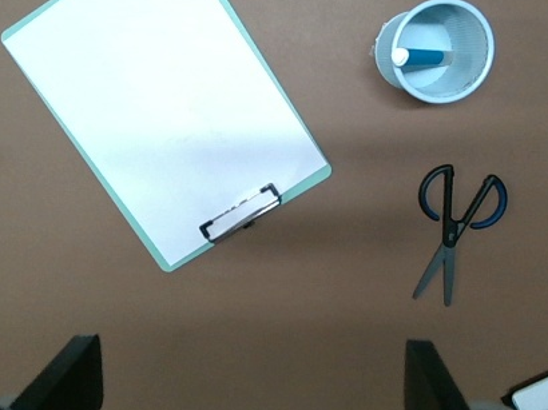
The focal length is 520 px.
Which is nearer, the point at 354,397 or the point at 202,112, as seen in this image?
the point at 202,112

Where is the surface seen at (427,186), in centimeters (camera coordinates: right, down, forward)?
(16.7, -2.1, 56.0)

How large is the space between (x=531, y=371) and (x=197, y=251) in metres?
0.420

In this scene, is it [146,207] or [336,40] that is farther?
[146,207]

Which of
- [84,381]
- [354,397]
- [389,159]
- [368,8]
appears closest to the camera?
[84,381]

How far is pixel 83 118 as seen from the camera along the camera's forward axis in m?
0.552

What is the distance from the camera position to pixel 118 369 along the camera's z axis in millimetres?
631

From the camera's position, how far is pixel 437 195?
0.565 m

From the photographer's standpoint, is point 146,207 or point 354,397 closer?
point 146,207

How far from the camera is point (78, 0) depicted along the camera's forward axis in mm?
521

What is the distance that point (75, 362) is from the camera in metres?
0.137

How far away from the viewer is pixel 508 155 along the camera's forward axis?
55.2 centimetres

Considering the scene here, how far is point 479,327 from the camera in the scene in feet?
1.988

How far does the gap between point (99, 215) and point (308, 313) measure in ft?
0.852

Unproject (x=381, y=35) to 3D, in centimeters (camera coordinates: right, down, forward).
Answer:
(10.7, -17.0, 50.1)

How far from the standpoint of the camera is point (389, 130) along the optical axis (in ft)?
1.800

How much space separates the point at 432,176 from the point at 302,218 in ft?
0.489

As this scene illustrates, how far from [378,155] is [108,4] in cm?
32.4

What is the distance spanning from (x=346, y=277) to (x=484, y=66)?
27.6 cm

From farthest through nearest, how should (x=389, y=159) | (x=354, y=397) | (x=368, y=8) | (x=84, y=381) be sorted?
1. (x=354, y=397)
2. (x=389, y=159)
3. (x=368, y=8)
4. (x=84, y=381)

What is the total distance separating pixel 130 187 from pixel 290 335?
250 millimetres

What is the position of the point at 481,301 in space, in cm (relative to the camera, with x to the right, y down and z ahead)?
(24.0, 11.1, 59.7)

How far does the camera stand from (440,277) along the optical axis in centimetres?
59.0
